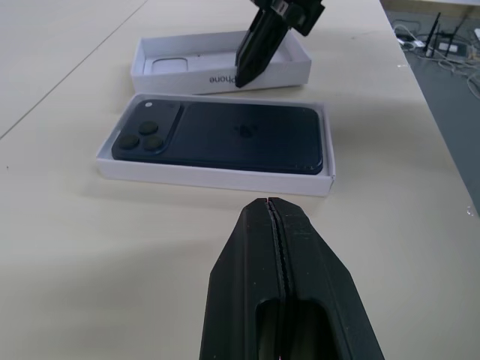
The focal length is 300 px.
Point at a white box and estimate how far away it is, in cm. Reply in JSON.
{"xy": [317, 185], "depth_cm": 20.1}
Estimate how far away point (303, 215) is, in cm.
7.8
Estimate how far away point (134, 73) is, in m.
0.274
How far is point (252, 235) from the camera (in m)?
0.071
